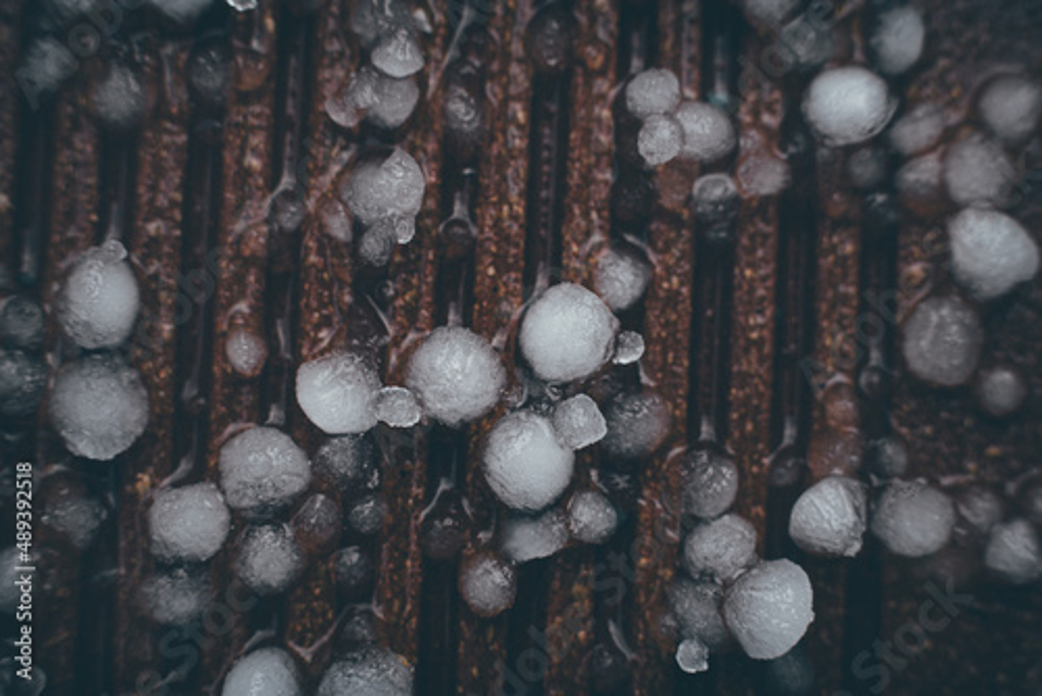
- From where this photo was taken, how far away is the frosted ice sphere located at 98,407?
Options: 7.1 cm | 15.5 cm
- 7.1 cm
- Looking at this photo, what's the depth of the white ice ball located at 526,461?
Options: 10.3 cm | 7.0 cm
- 7.0 cm
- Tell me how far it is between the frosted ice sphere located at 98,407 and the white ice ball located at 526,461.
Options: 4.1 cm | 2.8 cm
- 4.1 cm
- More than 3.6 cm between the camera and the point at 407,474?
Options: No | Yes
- Yes
